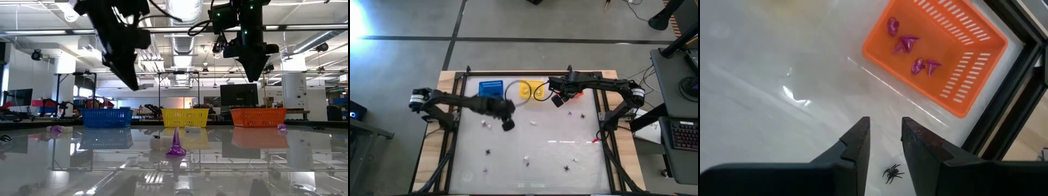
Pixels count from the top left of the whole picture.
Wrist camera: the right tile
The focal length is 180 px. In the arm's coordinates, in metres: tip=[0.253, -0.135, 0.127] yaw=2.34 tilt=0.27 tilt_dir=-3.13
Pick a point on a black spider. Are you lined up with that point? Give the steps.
Black spider: at (893, 173)
Where the gripper would land: (862, 94)
Gap right in the picture ≈ 0.048 m
Gap up in the picture ≈ -0.126 m
Picture right, in the arm's axes = (cos(yaw), sin(yaw)) = (cos(2.34), sin(2.34)) = (-0.696, 0.718)
Picture up, in the arm's axes = (-sin(yaw), cos(yaw)) = (-0.718, -0.696)
Move = gap right × picture right + gap up × picture up = 0.048 × (-0.696, 0.718) + (-0.126) × (-0.718, -0.696) = (0.057, 0.122) m
Goal = tip + move = (0.253, -0.135) + (0.057, 0.122) = (0.310, -0.013) m
Distance to move = √(0.057² + 0.122²) = 0.135 m
Lined up (within 0.02 m)? 0.135 ≥ 0.02, so no
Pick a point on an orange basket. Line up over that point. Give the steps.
Orange basket: at (938, 60)
Where the gripper would land: (862, 94)
Gap right in the picture ≈ 0.112 m
Gap up in the picture ≈ 0.047 m
Picture right, in the arm's axes = (cos(yaw), sin(yaw)) = (cos(2.34), sin(2.34)) = (-0.696, 0.718)
Picture up, in the arm's axes = (-sin(yaw), cos(yaw)) = (-0.718, -0.696)
Move = gap right × picture right + gap up × picture up = 0.112 × (-0.696, 0.718) + 0.047 × (-0.718, -0.696) = (-0.112, 0.048) m
Goal = tip + move = (0.253, -0.135) + (-0.112, 0.048) = (0.141, -0.087) m
Distance to move = √((-0.112)² + 0.048²) = 0.122 m
Lined up before the move (within 0.02 m)? 0.122 ≥ 0.02, so no
